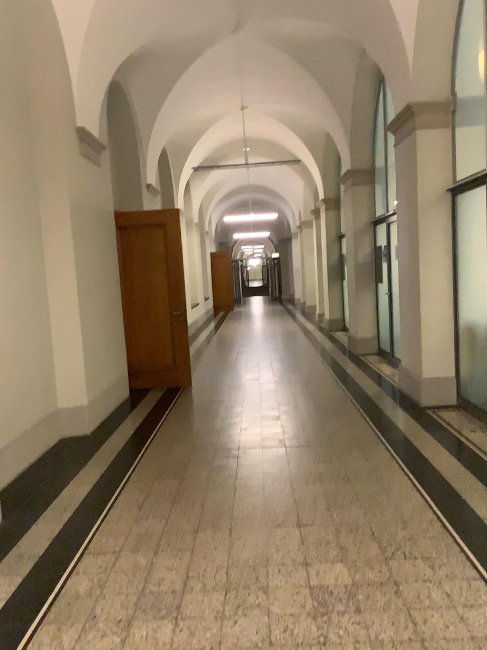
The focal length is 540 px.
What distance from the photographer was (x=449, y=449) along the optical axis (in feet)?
13.7

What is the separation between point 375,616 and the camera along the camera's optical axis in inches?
90.7

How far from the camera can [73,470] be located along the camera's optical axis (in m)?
4.23

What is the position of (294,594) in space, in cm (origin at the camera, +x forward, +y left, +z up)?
(249, -23, -125)

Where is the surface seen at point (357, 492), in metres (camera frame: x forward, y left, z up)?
(3.56, -0.75, -1.12)

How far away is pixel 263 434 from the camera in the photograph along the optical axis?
15.9ft

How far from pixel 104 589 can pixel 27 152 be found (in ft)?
12.3

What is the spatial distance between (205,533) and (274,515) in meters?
0.45

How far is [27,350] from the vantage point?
4.59m

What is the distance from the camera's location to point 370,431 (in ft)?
15.8

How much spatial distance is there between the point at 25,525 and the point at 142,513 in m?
0.71

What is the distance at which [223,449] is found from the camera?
4.53 metres

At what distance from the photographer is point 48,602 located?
254cm

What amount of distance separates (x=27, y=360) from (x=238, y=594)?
2.89 m

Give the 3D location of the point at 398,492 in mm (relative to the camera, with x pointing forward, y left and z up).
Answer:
(3539, -1007, -1109)

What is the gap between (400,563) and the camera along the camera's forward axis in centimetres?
271
